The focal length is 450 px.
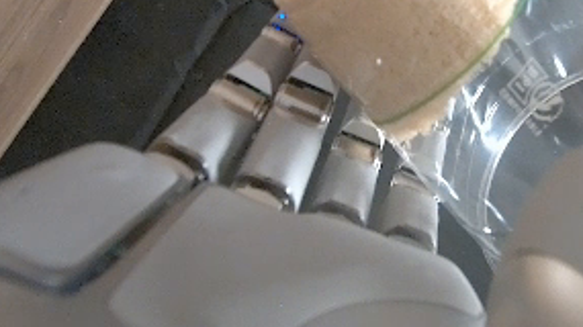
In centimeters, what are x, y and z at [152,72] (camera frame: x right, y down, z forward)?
(-14.7, -9.6, 54.2)

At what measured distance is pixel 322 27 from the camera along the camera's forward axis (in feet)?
0.335

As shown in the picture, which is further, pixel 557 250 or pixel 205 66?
pixel 205 66

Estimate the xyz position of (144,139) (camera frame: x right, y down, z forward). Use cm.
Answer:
(-15.8, -2.8, 56.0)

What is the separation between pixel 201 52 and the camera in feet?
1.760

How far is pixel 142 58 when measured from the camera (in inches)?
21.20

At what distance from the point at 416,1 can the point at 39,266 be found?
0.076 meters

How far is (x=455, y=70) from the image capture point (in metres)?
0.096

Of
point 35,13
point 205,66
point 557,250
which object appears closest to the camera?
point 557,250

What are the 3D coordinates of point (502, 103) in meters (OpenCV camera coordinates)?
(0.051, -0.013, 0.101)

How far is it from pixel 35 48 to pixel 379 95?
409 millimetres

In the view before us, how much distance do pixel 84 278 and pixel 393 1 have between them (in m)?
0.070

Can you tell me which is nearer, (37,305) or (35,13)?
(37,305)

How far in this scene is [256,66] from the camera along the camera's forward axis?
127mm

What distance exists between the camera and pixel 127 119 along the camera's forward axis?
0.556 m

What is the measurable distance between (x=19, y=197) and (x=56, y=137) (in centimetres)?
53.2

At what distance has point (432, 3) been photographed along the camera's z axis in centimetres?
9.1

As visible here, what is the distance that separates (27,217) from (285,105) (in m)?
0.066

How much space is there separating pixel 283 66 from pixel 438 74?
48 millimetres

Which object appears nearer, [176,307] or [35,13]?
[176,307]

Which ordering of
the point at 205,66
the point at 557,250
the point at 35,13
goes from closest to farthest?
the point at 557,250 < the point at 35,13 < the point at 205,66

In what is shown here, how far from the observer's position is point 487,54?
0.095m

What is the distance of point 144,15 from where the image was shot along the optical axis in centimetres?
52.6
